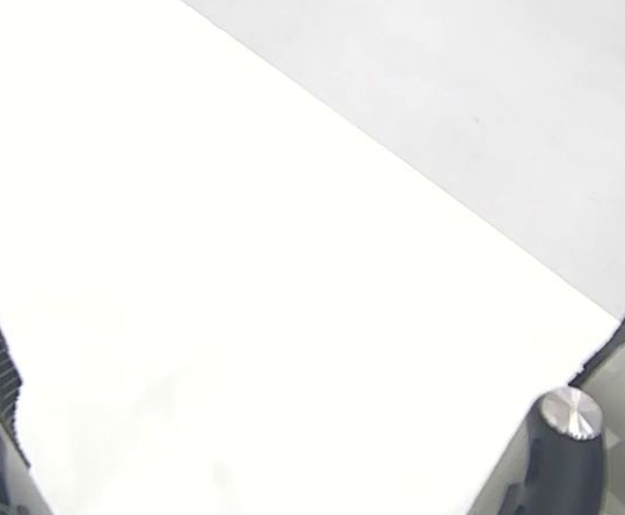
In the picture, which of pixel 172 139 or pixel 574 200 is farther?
pixel 574 200

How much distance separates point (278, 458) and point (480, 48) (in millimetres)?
1066

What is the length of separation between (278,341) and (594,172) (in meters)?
0.89

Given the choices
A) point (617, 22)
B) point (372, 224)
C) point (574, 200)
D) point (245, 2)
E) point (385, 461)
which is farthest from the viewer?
point (245, 2)

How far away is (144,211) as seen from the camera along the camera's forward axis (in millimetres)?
347

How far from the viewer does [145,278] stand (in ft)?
1.08

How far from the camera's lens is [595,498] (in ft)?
0.22

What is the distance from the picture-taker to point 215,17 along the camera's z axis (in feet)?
4.06

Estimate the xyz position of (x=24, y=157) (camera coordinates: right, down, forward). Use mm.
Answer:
(-200, -71, 374)

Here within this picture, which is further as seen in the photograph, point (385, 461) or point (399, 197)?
point (399, 197)

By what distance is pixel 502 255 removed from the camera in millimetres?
309

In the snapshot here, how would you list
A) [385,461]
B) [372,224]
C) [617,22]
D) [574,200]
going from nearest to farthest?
[385,461]
[372,224]
[574,200]
[617,22]

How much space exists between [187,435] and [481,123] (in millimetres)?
928

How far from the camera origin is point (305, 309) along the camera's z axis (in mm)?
311

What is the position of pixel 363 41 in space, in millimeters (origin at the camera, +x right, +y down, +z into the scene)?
(106, -465, 1171)

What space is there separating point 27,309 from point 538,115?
0.99 m

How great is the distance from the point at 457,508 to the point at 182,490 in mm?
138

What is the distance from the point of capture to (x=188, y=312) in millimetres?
319

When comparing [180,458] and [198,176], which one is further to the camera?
[198,176]

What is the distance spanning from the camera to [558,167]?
1004mm

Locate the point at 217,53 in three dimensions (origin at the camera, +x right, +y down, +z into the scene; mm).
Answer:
(-68, -145, 386)

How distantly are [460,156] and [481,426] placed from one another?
828 mm

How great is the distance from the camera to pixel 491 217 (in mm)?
979
